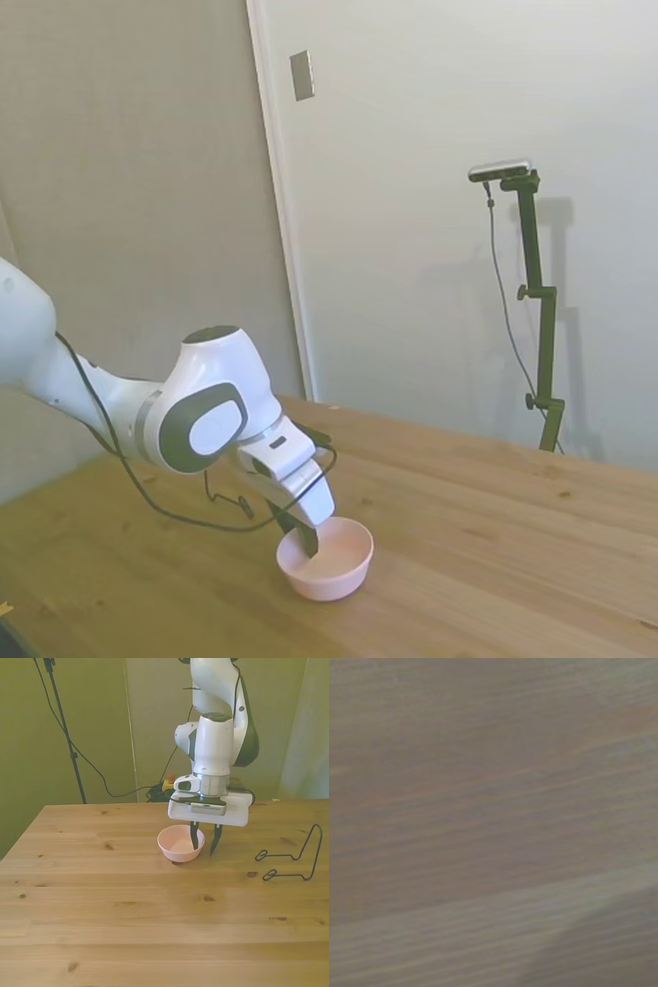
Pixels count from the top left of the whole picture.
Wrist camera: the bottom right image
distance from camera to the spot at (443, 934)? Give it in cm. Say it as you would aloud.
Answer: sixteen centimetres
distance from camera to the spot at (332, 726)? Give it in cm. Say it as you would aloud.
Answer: eighteen centimetres
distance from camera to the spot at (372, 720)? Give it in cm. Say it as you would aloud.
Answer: eighteen centimetres
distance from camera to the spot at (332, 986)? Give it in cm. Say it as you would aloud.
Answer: sixteen centimetres
